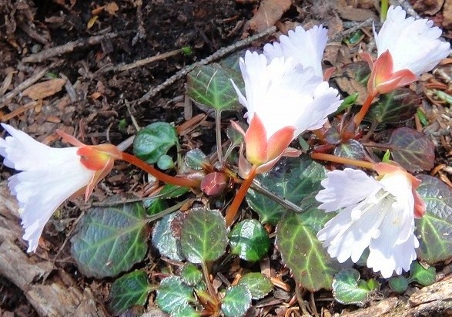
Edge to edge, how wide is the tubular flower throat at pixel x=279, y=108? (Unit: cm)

It's about 2.6 cm across.

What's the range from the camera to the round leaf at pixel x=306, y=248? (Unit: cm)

Depth: 22.0 cm.

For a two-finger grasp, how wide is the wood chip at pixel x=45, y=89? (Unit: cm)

Probably around 0.4 cm.

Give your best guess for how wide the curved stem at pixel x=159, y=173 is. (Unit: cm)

Around 0.2 cm across.

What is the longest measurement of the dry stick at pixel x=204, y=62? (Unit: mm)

That's around 45 mm.

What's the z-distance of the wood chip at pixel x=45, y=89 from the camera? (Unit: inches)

That's 9.9 in.

